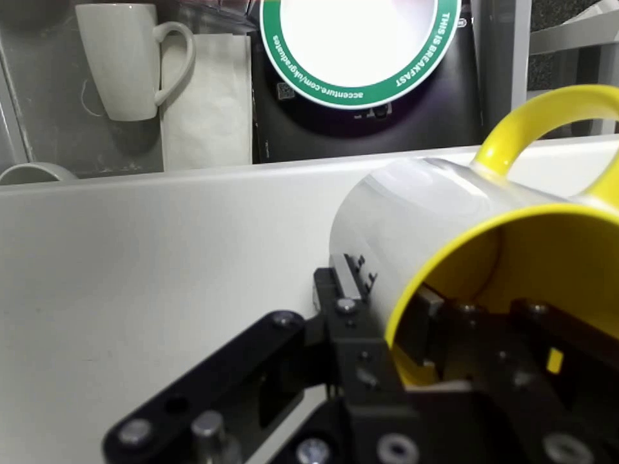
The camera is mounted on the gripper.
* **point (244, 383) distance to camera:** 0.10 meters
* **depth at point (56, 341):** 0.33 meters
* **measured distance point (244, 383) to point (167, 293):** 0.23 meters
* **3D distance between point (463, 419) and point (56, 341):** 0.33 meters
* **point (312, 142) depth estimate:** 0.43 meters
